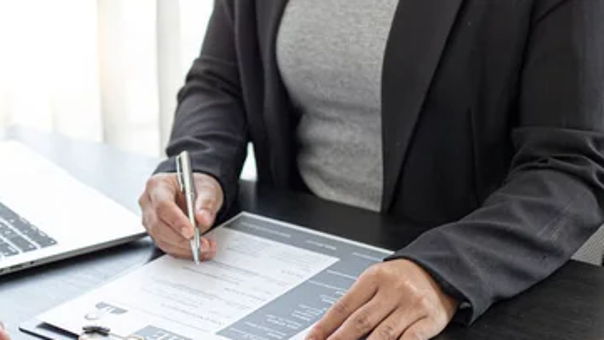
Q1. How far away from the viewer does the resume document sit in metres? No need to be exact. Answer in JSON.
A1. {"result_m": 1.6}

